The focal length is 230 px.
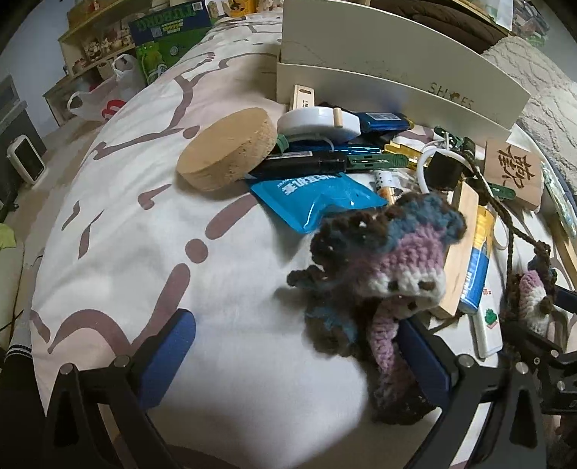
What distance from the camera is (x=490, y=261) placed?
0.399 feet

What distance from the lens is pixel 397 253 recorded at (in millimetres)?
71

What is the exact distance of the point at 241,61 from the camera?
27.6 cm

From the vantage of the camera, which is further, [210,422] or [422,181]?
[422,181]

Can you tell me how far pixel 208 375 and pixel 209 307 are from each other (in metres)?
0.03

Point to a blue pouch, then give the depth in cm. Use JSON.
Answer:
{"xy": [317, 197], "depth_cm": 12.1}

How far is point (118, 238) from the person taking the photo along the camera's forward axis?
0.11m

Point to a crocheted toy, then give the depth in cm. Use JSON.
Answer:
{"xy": [393, 258], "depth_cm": 7.1}

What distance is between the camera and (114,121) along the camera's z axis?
0.656 feet

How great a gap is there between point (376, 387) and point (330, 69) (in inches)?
9.31

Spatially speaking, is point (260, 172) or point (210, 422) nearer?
point (210, 422)

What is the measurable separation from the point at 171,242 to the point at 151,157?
8.2cm

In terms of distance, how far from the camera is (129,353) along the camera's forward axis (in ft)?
0.28

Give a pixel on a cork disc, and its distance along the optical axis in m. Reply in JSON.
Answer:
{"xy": [228, 148], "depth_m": 0.117}

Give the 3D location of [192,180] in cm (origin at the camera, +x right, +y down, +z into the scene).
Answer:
(-5.5, -3.1, 12.3)

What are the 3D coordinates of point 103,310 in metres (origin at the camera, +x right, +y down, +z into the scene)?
(-0.102, 0.040, 0.093)

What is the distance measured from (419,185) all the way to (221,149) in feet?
0.43

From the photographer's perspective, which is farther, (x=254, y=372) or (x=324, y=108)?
(x=324, y=108)

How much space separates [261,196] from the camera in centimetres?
13.2

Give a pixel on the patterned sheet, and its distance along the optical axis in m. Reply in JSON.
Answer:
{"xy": [143, 220], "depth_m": 0.121}

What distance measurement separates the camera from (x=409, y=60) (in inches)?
5.82
